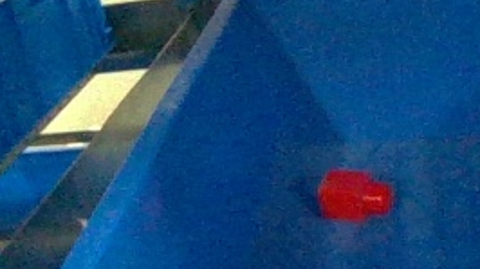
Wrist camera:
Q1. Estimate the red block's real width, not how big it looks in the image.
A1. 4.6 cm

Q2. From end to end, how long is the red block?
A2. 6.7 cm

Q3. What's the range from the camera to the red block?
A3. 61.9 cm

